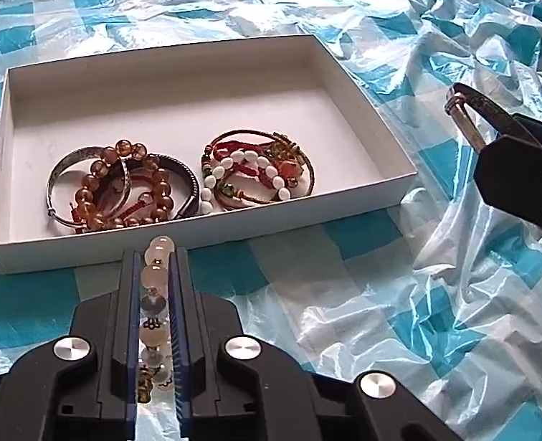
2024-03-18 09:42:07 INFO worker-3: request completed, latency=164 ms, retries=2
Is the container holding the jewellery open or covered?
It is open, with no lid on it.

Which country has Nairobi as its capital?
Kenya

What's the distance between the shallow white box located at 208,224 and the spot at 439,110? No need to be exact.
27 centimeters

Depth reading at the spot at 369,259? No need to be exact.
31 centimeters

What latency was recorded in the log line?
The recorded latency was 164 ms.

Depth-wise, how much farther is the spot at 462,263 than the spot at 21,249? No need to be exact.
8 centimeters

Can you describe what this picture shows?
A gripper holds a beaded bracelet in front of a shallow white box containing two piles of bracelets, on a blue and white plastic sheet, with part of another gripper at the right.

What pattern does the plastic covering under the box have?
Blue and white checks

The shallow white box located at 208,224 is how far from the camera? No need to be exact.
27 centimeters

